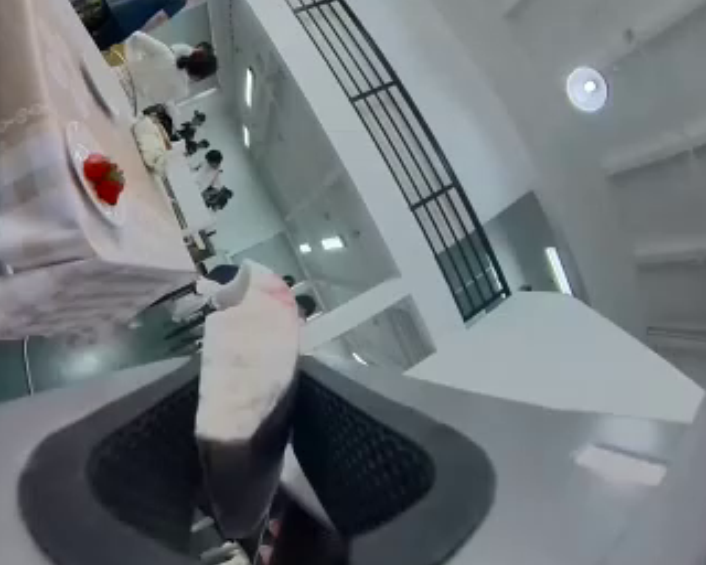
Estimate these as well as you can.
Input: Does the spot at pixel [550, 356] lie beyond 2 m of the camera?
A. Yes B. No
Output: A
